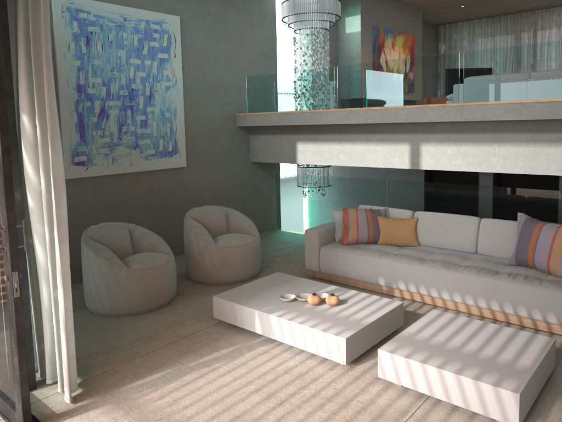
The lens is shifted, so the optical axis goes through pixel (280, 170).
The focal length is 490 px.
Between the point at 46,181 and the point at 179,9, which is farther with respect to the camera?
the point at 179,9

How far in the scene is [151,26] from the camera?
6.26 m

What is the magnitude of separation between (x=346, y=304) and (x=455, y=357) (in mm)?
1136

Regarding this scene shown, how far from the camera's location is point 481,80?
526 centimetres

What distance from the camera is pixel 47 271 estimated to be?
131 inches

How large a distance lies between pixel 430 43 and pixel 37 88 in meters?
11.4

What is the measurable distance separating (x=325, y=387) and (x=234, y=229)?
2927 millimetres

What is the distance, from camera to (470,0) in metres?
10.3

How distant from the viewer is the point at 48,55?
120 inches

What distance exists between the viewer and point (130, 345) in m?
4.02

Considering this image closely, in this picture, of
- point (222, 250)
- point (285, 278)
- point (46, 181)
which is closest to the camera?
point (46, 181)

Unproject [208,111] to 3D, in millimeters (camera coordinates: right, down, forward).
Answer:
(-1062, -860, 7084)

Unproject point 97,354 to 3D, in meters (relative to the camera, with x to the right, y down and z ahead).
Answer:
(-1.46, 1.47, 3.87)

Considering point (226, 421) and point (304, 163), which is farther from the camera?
point (304, 163)

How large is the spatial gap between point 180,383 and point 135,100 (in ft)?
12.4

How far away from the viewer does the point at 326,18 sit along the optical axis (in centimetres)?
792

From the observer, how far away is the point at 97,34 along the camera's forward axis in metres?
5.72

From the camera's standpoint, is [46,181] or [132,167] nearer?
[46,181]

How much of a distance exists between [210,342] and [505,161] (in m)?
3.60

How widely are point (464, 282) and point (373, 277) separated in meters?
0.95

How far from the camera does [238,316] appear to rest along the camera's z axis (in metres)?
4.22

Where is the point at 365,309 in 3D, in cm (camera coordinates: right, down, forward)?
(70, 115, 403)

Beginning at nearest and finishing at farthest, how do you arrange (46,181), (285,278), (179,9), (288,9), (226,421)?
1. (226,421)
2. (46,181)
3. (285,278)
4. (179,9)
5. (288,9)
